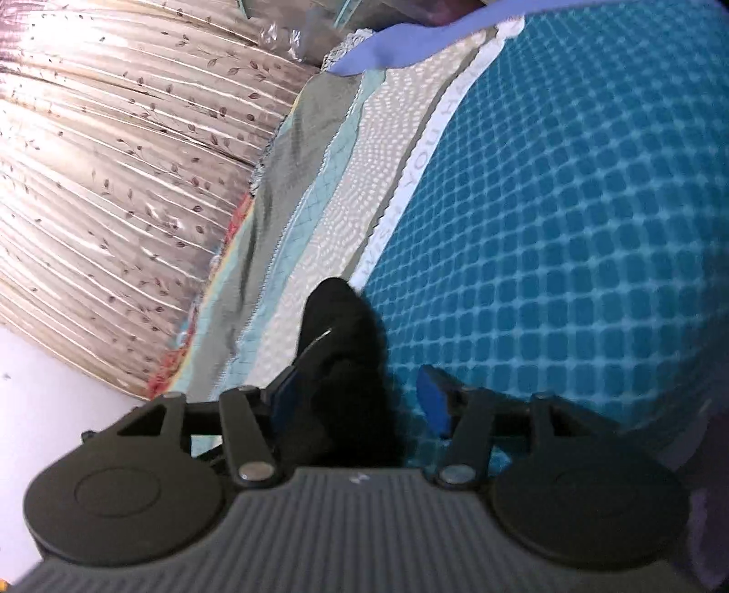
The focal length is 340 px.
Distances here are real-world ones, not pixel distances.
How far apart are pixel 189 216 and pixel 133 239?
359 mm

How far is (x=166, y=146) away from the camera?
1219 millimetres

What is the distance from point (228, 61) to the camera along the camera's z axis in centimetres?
105.6

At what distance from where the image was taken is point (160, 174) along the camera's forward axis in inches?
50.60

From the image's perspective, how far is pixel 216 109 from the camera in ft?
3.850

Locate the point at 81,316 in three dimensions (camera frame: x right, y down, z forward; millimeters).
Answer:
(-1721, 137, 1621)

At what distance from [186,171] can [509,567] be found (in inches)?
62.99

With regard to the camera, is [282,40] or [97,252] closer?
[282,40]

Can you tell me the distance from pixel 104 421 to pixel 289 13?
2.082 meters

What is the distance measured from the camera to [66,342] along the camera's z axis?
149.2 centimetres

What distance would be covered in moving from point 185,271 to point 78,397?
97.8 centimetres

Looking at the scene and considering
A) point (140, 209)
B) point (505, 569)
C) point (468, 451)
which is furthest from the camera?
point (140, 209)

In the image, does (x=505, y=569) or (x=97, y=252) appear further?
(x=97, y=252)

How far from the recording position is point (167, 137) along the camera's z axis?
1.200m

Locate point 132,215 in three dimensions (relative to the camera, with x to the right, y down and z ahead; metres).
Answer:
(-1.085, -0.381, 1.367)

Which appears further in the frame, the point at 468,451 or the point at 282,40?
the point at 282,40

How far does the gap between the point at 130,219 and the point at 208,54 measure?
33.86 inches

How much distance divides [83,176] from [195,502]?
6.105 feet

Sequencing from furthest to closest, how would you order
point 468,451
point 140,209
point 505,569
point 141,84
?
point 140,209
point 141,84
point 468,451
point 505,569

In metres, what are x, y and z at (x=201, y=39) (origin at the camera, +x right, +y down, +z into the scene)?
(-0.617, -1.018, 0.969)

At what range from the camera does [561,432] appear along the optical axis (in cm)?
7.4

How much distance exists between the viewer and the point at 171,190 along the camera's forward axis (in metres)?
1.333

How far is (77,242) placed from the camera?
1392mm
